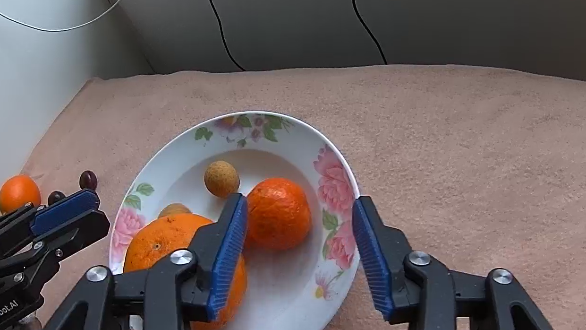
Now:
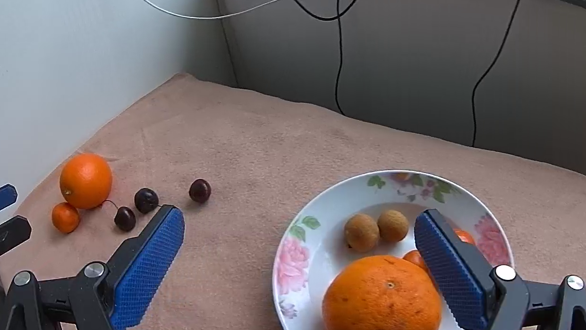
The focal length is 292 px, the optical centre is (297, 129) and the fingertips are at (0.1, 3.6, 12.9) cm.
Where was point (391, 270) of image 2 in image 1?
[165, 229]
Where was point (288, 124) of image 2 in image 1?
[158, 98]
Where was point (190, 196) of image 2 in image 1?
[82, 188]
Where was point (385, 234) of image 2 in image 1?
[211, 190]
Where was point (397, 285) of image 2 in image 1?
[163, 246]
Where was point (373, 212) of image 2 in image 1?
[204, 167]
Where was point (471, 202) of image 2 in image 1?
[307, 134]
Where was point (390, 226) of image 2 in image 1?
[210, 180]
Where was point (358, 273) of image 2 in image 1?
[137, 236]
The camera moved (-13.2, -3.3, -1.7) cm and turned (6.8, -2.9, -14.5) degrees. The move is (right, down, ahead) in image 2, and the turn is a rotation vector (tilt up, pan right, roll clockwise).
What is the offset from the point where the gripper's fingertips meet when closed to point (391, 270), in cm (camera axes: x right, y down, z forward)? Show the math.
Same point in image 1: (165, 229)
Lens distortion: too large to triangulate
Estimated depth ≈ 15.1 cm
Right of the camera ≈ 5.5 cm
Down from the camera ≈ 8.3 cm
From the fingertips = (right, down, depth) - fingertips = (5.5, 8.3, 15.1) - (0.1, 3.6, 12.9) = (5.4, 4.7, 2.2) cm
Between the fingers? no
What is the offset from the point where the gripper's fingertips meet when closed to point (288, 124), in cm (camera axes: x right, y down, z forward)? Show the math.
Same point in image 1: (158, 98)
Lens distortion: too large to triangulate
Estimated depth ≈ 35.7 cm
Right of the camera = (x - centre x) × depth / focal length = (288 - 297) × 35.7 / 292 = -1.1 cm
Down from the camera = (y - centre y) × depth / focal length = (124 - 129) × 35.7 / 292 = -0.6 cm
From the fingertips = (right, down, depth) - fingertips = (-1.1, -0.6, 35.7) - (0.1, 3.6, 12.9) = (-1.2, -4.2, 22.8) cm
Between the fingers? no
